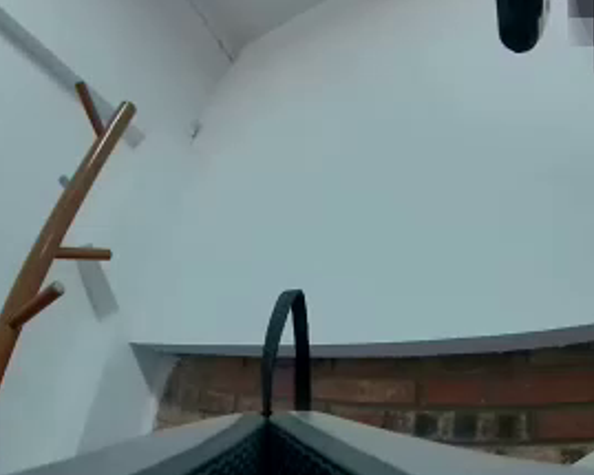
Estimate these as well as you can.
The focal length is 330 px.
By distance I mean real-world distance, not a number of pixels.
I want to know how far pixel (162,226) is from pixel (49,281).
16 inches
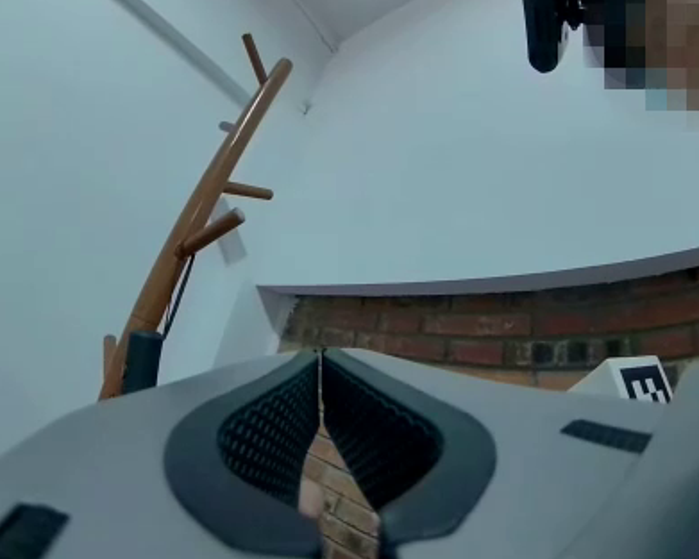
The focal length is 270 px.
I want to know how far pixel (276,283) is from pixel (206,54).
36 inches
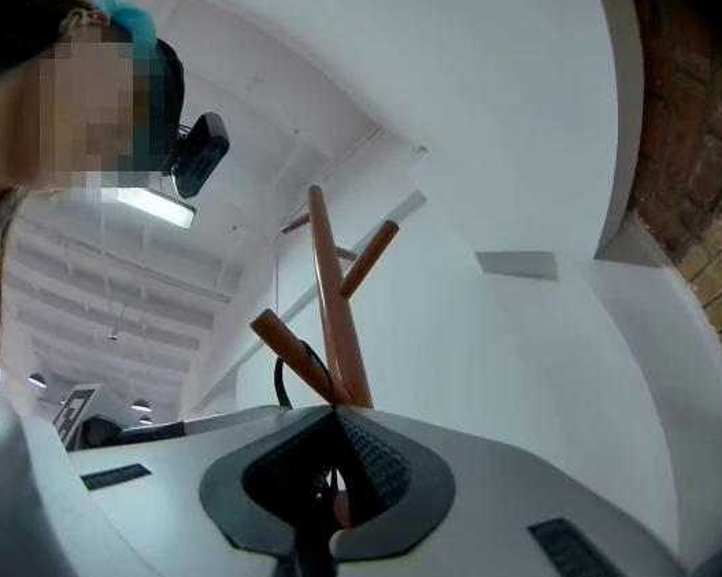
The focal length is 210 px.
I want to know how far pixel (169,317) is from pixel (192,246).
58 inches
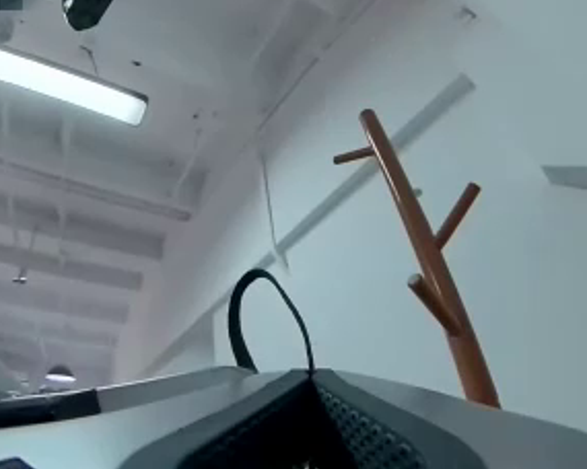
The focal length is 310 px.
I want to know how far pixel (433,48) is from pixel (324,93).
27 inches
